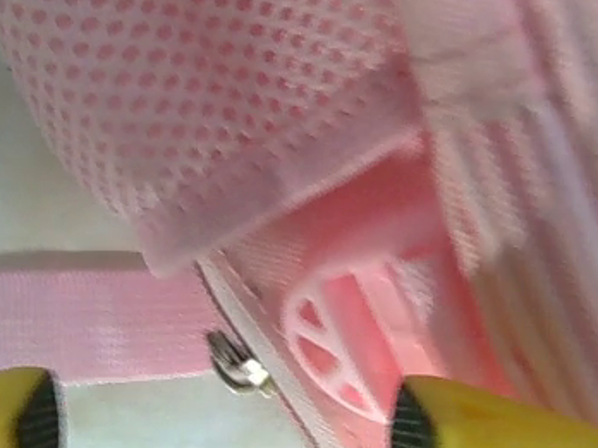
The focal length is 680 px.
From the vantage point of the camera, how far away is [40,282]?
150 mm

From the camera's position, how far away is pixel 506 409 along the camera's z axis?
0.084 metres

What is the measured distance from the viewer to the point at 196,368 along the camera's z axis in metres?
0.166

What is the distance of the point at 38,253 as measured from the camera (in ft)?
0.490

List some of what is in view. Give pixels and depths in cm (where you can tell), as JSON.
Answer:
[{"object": "perforated mesh side pocket", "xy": [181, 0]}, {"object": "flat pink strap", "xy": [9, 326], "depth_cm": 15.0}]

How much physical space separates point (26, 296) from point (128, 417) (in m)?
0.038

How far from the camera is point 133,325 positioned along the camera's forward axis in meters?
0.159

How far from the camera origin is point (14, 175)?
0.145 m

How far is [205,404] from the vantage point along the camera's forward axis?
0.551ft

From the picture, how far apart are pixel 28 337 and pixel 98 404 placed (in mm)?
23

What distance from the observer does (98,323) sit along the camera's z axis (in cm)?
15.6

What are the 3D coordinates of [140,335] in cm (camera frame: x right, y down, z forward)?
(-3.8, 2.6, 16.0)

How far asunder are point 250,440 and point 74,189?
76 millimetres

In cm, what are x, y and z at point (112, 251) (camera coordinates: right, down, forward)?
(-4.3, 0.6, 15.5)
